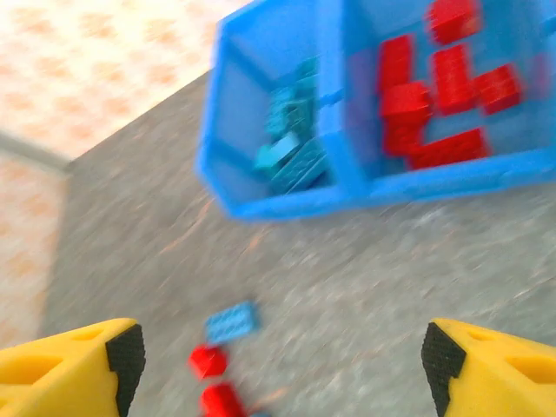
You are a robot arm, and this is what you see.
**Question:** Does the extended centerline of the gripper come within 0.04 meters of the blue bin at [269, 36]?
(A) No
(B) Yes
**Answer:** (A) No

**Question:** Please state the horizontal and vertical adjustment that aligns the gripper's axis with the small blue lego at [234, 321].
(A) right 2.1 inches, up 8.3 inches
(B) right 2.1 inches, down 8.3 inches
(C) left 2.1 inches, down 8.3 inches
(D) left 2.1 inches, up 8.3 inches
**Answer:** (C) left 2.1 inches, down 8.3 inches

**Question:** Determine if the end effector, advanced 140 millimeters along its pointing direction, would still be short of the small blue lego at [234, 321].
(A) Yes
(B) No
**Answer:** (A) Yes

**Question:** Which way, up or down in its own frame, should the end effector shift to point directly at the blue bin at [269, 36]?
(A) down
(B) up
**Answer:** (B) up

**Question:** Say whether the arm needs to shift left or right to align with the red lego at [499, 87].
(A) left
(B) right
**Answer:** (B) right

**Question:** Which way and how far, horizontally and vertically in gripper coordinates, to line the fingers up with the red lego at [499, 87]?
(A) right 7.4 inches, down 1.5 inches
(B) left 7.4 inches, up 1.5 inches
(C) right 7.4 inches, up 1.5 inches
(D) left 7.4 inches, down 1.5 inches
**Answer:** (C) right 7.4 inches, up 1.5 inches

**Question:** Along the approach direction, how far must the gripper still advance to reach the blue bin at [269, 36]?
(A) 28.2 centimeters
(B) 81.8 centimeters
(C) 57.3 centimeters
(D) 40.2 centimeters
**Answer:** (D) 40.2 centimeters

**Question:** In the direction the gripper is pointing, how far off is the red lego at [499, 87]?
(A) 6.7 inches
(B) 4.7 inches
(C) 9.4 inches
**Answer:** (C) 9.4 inches

